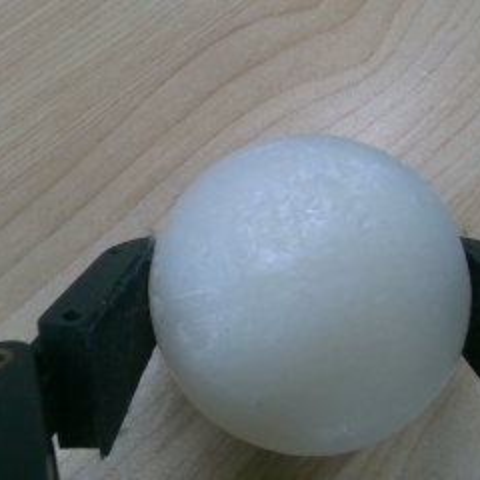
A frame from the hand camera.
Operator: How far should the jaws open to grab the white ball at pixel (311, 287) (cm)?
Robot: About 5.6 centimetres.
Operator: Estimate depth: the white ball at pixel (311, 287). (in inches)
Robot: Around 2.7 inches.
